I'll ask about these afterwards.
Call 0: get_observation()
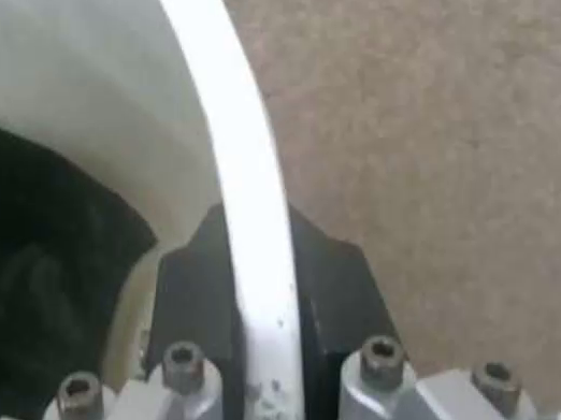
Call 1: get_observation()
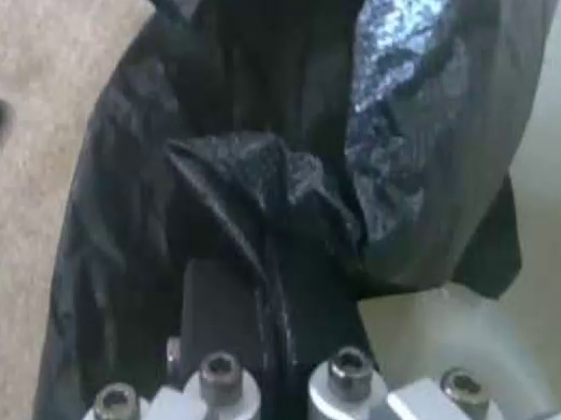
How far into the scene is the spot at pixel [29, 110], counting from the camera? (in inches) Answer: 23.0 inches.
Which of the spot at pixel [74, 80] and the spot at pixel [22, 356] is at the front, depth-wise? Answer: The spot at pixel [22, 356].
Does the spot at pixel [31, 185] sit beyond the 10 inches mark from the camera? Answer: Yes.
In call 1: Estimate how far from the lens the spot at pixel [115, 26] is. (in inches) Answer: 23.5 inches.
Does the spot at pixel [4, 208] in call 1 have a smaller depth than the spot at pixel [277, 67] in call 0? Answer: No.
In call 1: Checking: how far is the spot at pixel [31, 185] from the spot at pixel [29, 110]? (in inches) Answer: 3.1 inches.
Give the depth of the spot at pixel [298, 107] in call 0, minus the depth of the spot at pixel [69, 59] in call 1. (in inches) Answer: -5.8 inches.
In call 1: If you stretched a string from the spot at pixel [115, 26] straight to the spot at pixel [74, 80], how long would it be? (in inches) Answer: 2.7 inches.
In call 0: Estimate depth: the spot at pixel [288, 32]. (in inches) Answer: 18.0 inches.
